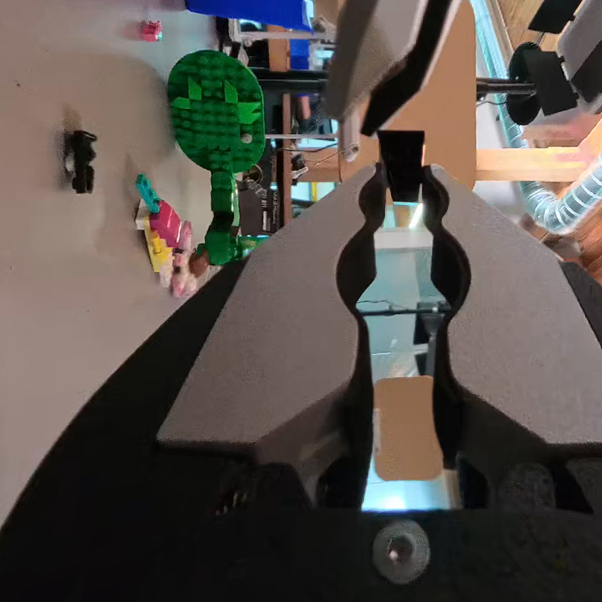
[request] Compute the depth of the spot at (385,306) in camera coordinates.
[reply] The camera is 434 centimeters from the spot at (385,306).
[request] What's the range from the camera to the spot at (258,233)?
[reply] Somewhere near 73 centimeters.
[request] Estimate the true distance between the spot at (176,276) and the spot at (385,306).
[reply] My estimate is 405 centimeters.
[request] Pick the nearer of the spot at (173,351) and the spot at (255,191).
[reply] Should be the spot at (173,351).
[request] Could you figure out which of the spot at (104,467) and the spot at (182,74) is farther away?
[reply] The more distant is the spot at (182,74).
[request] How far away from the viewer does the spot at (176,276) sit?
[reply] I'd estimate 38 centimeters.
